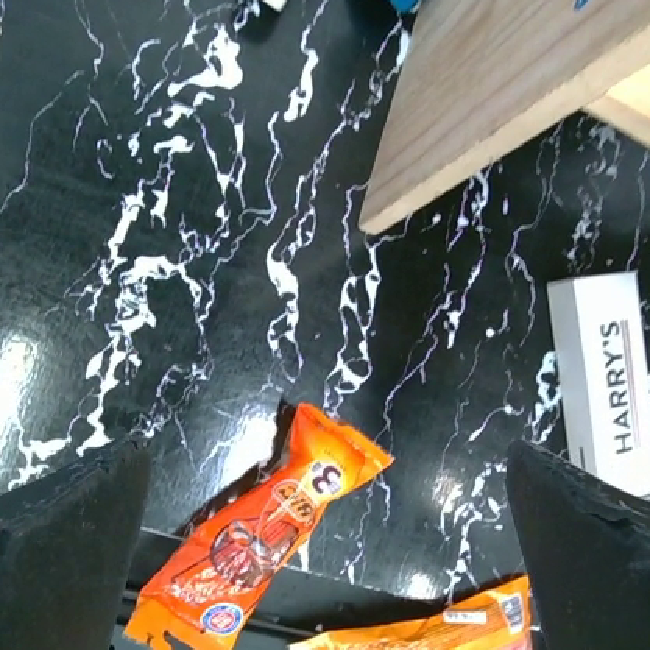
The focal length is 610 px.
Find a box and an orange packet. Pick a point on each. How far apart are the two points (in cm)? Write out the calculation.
Box: pixel (594, 309), depth ≈ 43.2 cm
Orange packet: pixel (197, 605), depth ≈ 34.6 cm
Difference in the image plane ≈ 31.9 cm
Depth difference = 43.2 - 34.6 = 8.6 cm
Total distance = sqrt(difference in the image plane^2 + depth difference^2) = sqrt(31.9^2 + 8.6^2) = 33.0 cm
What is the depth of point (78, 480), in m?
0.110
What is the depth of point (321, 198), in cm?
40.3
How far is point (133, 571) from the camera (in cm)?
36.3
